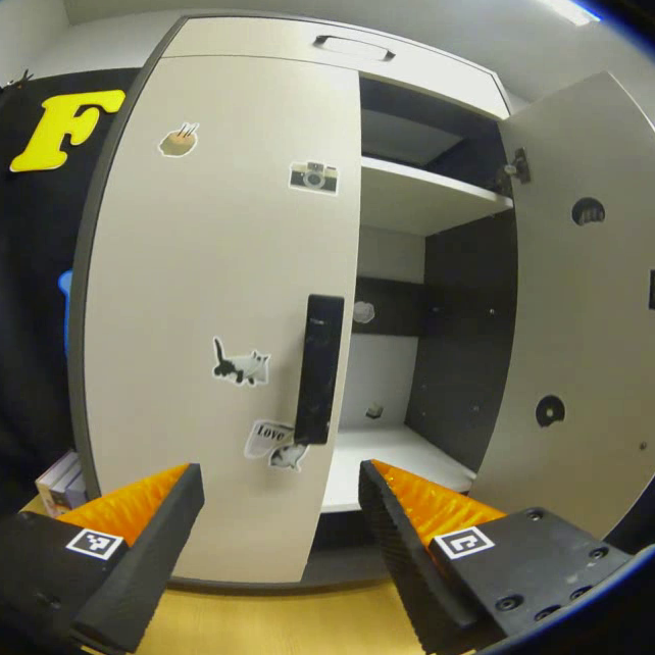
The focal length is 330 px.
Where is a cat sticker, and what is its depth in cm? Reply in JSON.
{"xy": [243, 369], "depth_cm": 28.9}
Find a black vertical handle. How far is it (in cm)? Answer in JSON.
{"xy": [324, 318], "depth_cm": 25.6}
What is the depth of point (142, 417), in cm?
28.2
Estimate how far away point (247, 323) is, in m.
0.288
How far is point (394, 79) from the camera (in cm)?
29.0
